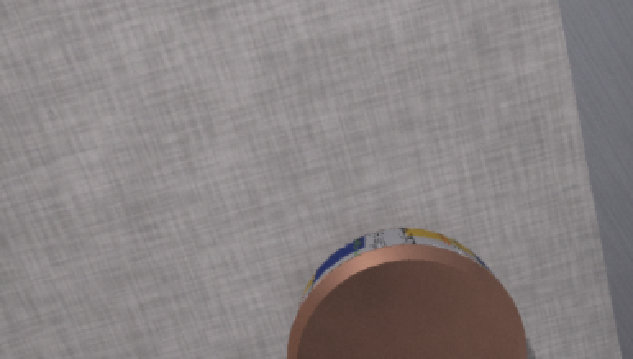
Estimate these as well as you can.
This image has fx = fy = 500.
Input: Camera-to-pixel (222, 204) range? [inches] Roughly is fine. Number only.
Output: 8
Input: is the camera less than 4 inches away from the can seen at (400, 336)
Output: No.
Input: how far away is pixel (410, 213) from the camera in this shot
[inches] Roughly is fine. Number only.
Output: 8
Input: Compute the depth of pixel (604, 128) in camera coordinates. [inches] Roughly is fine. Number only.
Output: 7
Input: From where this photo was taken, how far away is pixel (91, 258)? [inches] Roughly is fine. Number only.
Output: 8
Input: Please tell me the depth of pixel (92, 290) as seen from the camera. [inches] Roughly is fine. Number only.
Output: 8
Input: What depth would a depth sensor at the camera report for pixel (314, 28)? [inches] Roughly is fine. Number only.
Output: 7
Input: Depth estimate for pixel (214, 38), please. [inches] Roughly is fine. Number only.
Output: 8
